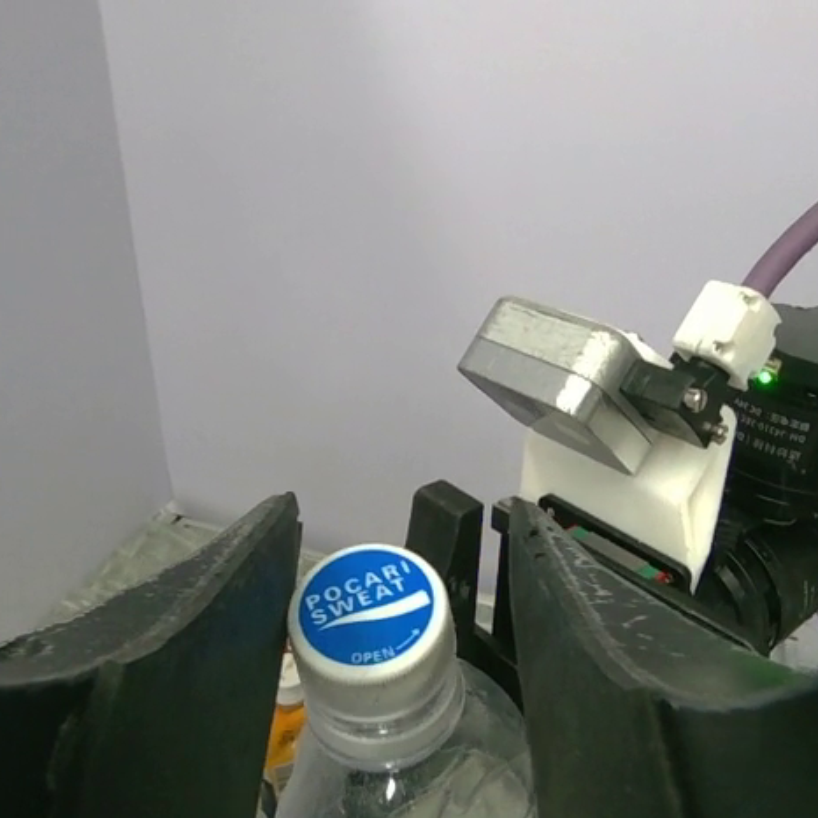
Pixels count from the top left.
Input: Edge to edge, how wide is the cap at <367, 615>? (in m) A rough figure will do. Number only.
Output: 0.03
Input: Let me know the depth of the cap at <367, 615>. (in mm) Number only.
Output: 134
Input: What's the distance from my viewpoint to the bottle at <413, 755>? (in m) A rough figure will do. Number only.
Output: 0.14
